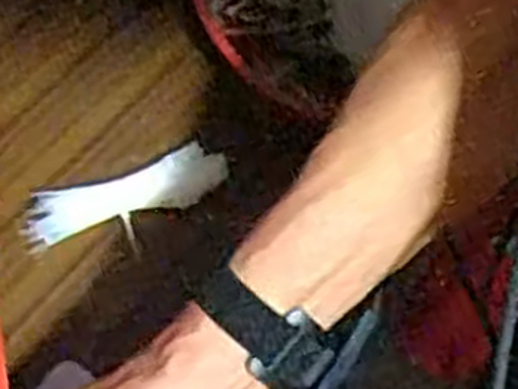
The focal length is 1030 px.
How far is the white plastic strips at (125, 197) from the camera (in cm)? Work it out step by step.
Edge pixels: (21, 234), (229, 167)
True span ~ 14.2 cm
Apparent span = sqrt((229 - 21)**2 + (234 - 167)**2) = 219 px
Distance from the camera = focal length * true span / apparent span = 1030 * 14.2 / 219 = 66.8 cm
